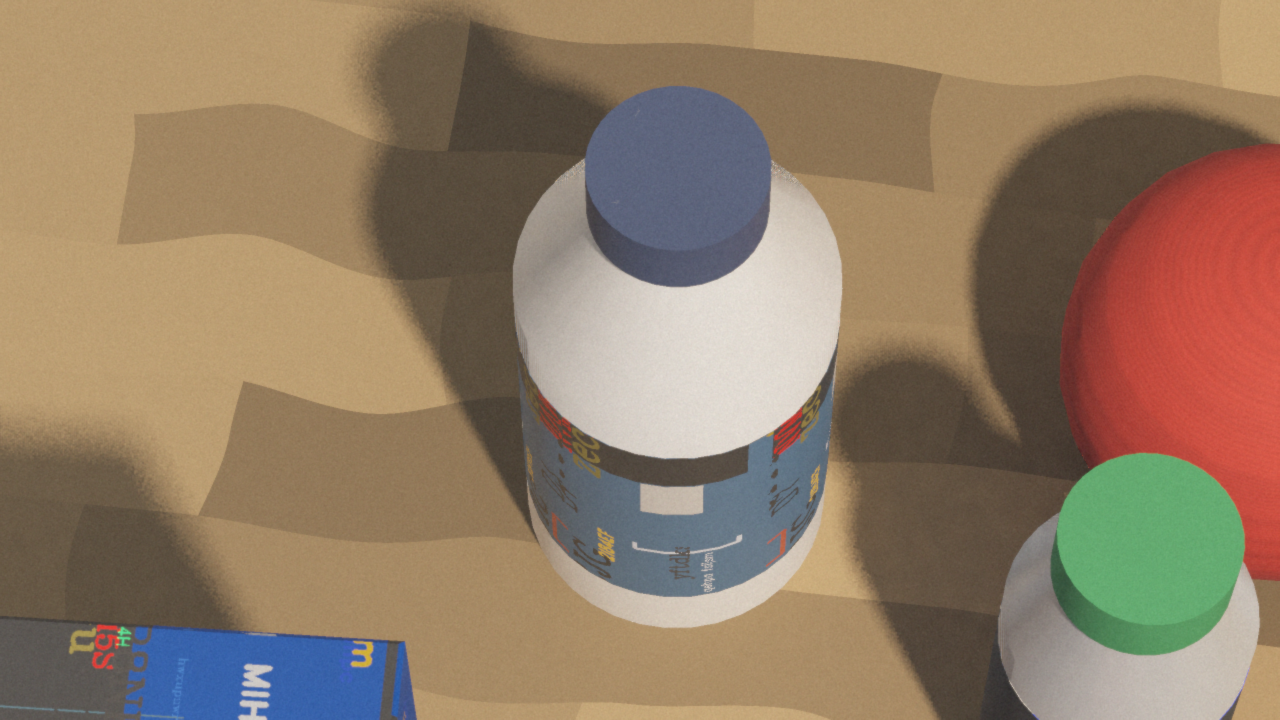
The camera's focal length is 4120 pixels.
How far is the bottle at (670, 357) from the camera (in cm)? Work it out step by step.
Real size ≈ 5.4 cm
Endpoints: (517, 357), (836, 357)
Apparent size = 836 − 517 = 319 px
Distance from the camera = focal length × real size / apparent size = 4120 × 5.4 / 319 = 69.7 cm
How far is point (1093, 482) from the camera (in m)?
0.662
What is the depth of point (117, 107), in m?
0.810
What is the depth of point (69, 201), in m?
0.801
